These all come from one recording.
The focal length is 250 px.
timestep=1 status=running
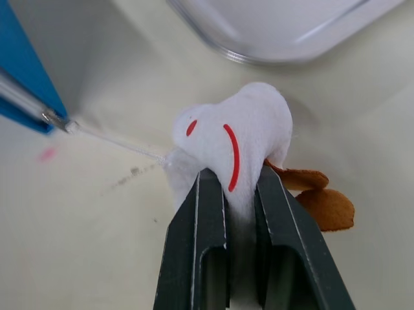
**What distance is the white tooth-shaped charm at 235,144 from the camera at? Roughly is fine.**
From where the picture was taken, the white tooth-shaped charm at 235,144 is about 73 mm away.

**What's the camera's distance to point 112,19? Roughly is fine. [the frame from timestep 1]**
The range from the camera to point 112,19 is 175 mm.

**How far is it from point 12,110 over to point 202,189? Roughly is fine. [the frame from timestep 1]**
The straight-line distance between point 12,110 and point 202,189 is 111 mm.

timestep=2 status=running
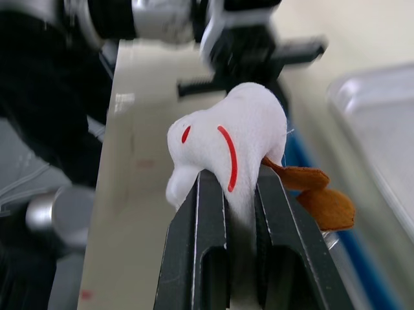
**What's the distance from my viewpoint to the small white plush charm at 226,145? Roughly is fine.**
Seen from the camera, the small white plush charm at 226,145 lies at a depth of 74 mm.

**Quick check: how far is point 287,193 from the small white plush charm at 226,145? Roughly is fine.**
Measured in 3D, the distance from point 287,193 to the small white plush charm at 226,145 is 22 mm.

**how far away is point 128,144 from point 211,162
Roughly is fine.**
The 3D distance between point 211,162 and point 128,144 comes to 195 mm.

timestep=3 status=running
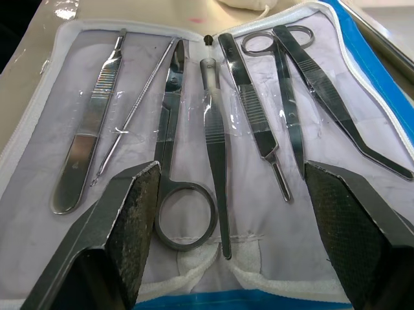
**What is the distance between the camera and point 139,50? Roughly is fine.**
Measured from the camera, point 139,50 is 148 mm away.

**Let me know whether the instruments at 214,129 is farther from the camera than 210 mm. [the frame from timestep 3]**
No.

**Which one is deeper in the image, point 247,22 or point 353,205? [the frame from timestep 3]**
Comparing how far point 353,205 and point 247,22 are from the camera, the farther is point 247,22.

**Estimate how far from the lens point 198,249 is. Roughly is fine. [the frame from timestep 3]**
Point 198,249 sits 87 mm from the camera.

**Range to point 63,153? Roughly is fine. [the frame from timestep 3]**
Point 63,153 lies at roughly 105 mm from the camera.

